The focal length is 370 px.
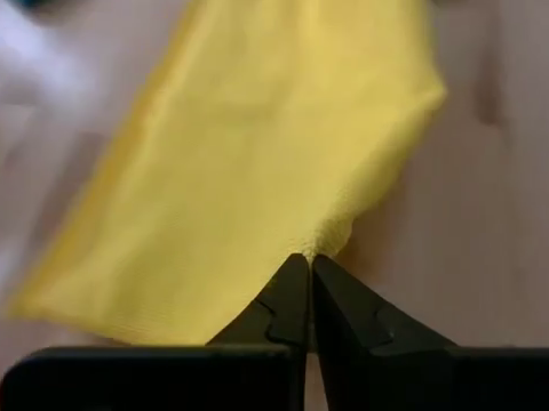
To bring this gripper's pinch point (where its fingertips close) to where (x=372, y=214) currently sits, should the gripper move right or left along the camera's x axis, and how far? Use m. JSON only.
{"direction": "right", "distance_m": 0.041}

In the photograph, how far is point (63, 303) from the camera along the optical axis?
0.189m

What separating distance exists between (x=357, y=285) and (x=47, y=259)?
192mm

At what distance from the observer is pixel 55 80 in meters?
0.276

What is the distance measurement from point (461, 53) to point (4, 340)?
319mm

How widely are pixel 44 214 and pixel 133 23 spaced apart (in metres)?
0.168

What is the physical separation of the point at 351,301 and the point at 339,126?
0.148 m

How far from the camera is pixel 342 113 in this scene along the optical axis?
20.8cm

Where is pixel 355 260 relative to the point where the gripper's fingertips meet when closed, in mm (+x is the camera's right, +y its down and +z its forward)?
(29, 8, 79)

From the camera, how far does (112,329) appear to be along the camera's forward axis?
0.589 ft

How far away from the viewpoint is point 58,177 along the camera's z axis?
0.235 metres

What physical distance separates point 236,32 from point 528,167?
0.661ft

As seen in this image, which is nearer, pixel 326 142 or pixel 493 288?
pixel 493 288

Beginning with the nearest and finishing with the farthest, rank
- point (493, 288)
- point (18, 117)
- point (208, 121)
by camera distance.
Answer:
point (493, 288), point (208, 121), point (18, 117)

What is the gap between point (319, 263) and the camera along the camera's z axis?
97 millimetres

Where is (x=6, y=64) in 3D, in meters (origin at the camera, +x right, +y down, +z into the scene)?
(-0.209, -0.110, 0.290)

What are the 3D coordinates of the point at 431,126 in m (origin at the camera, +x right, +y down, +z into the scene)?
(0.094, -0.047, 0.219)

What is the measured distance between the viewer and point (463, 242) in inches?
7.32

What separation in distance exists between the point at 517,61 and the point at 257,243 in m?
0.204

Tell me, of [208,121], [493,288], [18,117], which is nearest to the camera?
[493,288]

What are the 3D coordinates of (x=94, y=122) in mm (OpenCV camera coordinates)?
(-122, -56, 252)

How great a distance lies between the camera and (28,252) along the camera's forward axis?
0.213m

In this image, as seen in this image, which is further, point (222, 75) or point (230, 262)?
point (222, 75)

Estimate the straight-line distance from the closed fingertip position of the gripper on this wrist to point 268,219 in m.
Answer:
0.086

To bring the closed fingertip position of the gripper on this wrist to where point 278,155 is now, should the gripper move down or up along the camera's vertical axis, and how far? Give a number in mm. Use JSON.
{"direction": "up", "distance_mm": 48}

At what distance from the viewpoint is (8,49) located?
0.979 ft

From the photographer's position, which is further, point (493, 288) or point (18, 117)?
point (18, 117)
